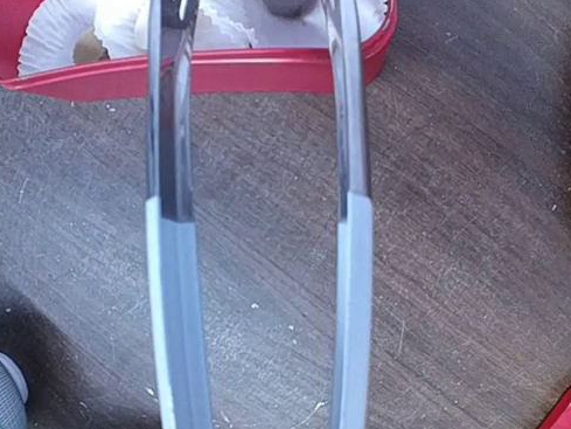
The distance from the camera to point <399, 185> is 18cm.
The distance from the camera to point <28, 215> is 21cm.
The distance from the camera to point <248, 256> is 19cm.
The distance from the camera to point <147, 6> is 17cm.
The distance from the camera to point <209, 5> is 16cm.
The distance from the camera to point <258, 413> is 20cm.
